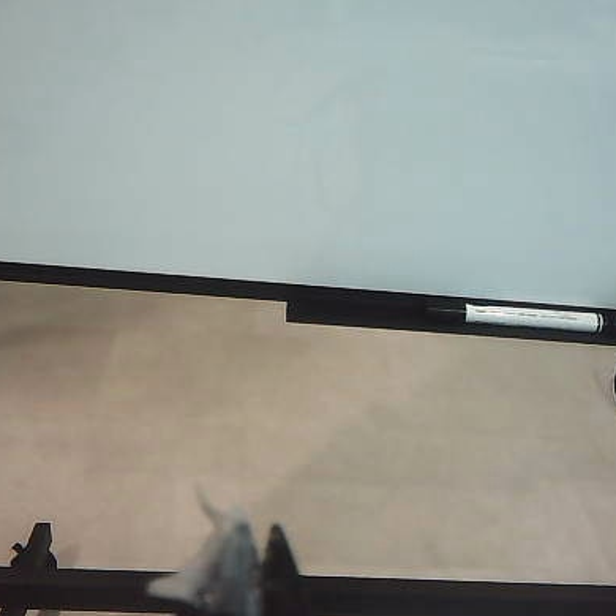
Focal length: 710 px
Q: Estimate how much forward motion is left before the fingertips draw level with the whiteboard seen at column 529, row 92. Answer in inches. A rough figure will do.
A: 17
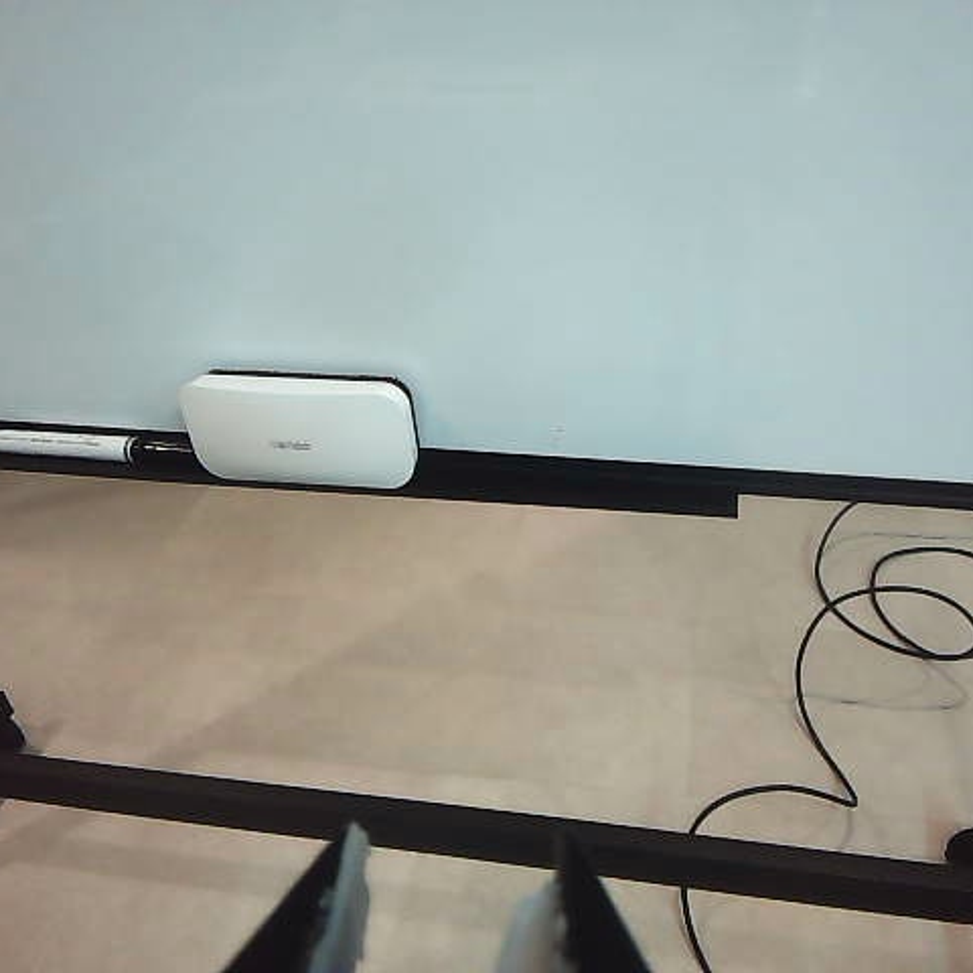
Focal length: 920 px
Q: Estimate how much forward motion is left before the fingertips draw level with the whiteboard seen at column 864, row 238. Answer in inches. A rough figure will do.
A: 14
